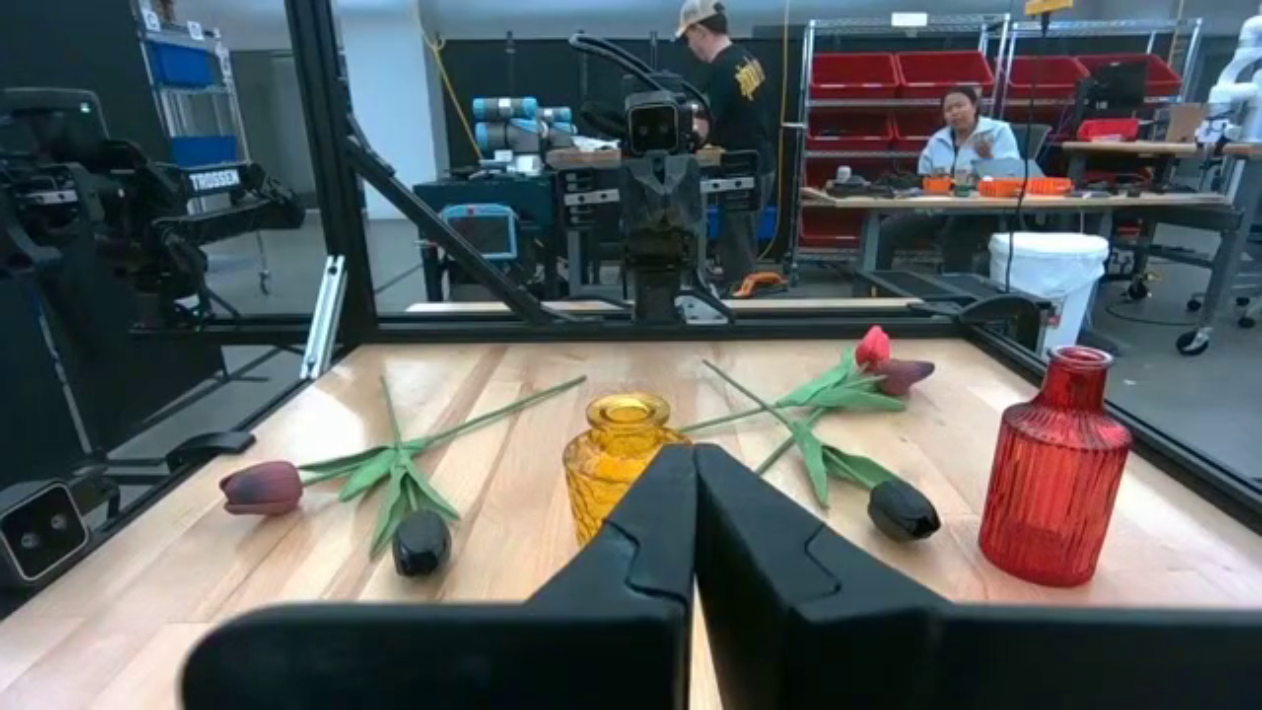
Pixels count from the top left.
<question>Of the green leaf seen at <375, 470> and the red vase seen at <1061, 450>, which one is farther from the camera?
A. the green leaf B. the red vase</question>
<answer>A.</answer>
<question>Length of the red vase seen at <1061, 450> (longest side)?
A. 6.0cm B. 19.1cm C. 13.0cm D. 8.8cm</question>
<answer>C.</answer>
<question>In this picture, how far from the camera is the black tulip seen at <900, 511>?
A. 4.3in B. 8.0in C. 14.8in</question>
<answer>C.</answer>
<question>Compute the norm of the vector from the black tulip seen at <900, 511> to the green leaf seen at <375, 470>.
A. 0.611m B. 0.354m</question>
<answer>B.</answer>
